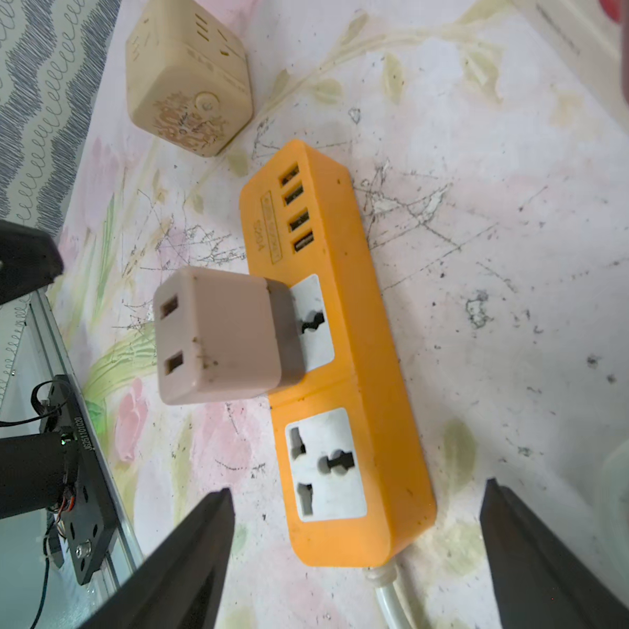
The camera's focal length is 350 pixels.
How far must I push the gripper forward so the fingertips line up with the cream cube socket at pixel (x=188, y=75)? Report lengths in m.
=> 0.164 meters
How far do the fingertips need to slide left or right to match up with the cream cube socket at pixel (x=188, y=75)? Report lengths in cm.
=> 9.3 centimeters left
